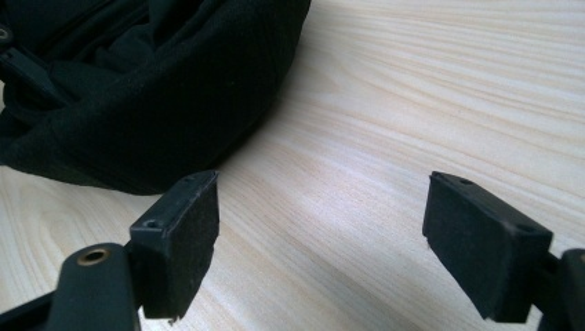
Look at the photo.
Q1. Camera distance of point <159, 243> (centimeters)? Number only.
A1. 6.4

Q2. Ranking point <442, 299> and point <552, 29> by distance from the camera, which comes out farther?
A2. point <552, 29>

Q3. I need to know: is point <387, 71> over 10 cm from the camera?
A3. Yes.

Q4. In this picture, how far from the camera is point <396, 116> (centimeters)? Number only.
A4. 16.6

